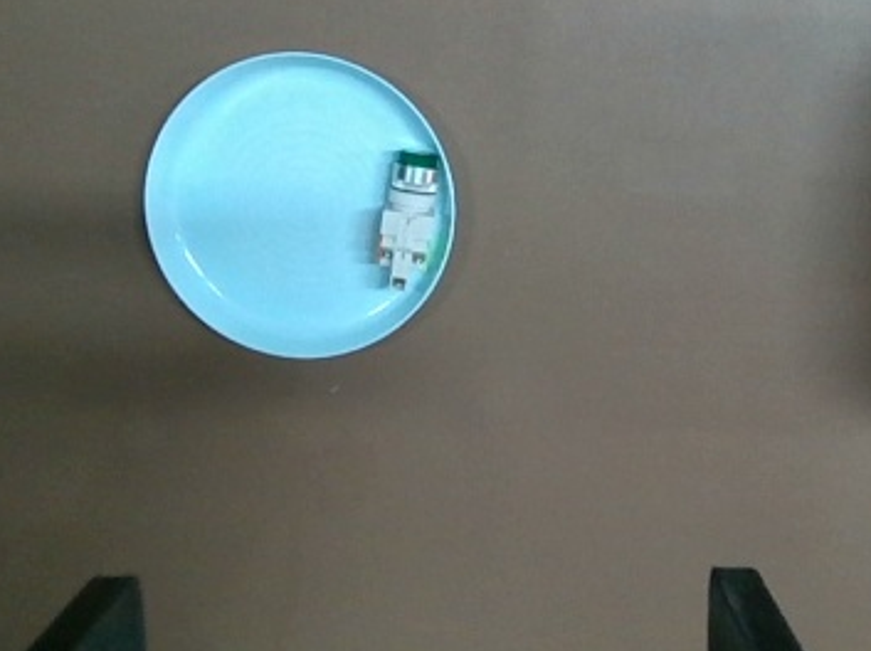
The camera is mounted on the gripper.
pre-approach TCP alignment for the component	Left by 4.0 centimeters, up by 3.2 centimeters.
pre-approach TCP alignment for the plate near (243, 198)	Left by 14.1 centimeters, up by 4.6 centimeters.
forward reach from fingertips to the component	39.1 centimeters.
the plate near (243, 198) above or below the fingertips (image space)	Above.
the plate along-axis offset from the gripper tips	42.1 centimeters.
